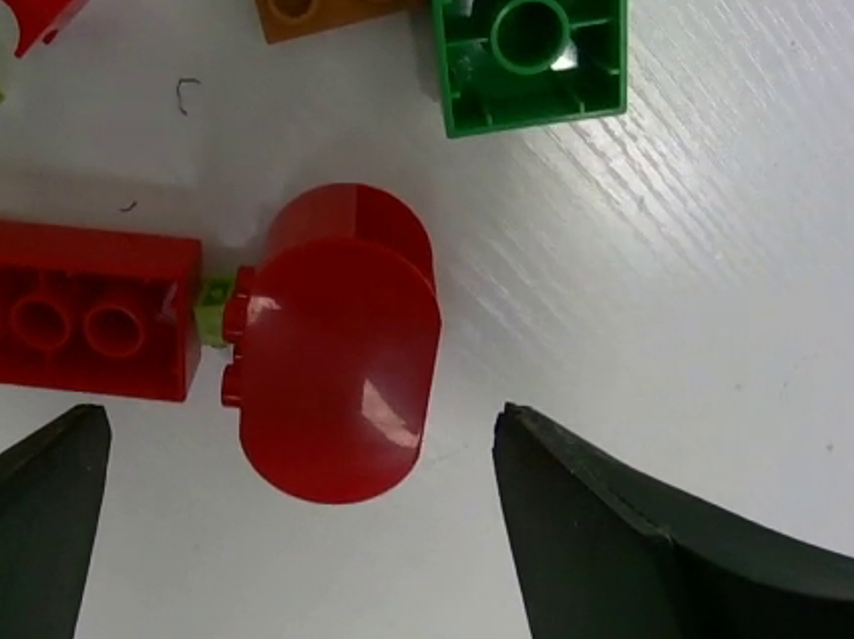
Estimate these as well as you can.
If the red round lego at x=336, y=346 were nudged slightly rightward in the image, would it get farther sideways from the long red lego at x=43, y=306?
Answer: Yes
Pick the item nearer the photo's right edge: the long red lego at x=43, y=306 or the red round lego at x=336, y=346?
Answer: The red round lego
